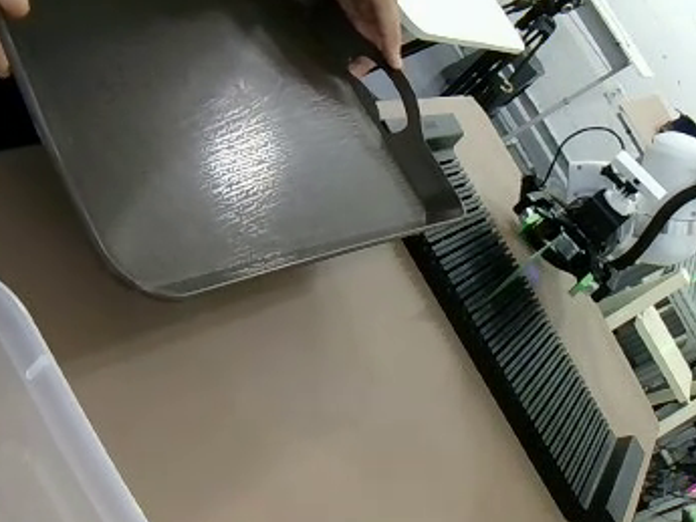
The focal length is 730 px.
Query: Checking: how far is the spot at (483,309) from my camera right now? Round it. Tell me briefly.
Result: Roughly 0.74 meters.
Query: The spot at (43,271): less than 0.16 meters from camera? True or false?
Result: false
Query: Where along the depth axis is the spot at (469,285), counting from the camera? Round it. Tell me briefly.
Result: The camera is 0.74 meters from the spot at (469,285).
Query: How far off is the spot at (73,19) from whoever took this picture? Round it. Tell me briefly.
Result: I'd say 0.42 meters.
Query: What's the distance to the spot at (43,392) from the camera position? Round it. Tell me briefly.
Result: Somewhere near 0.26 meters.
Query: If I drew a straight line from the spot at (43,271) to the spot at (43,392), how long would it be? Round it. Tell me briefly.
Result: Around 0.16 meters, point to point.
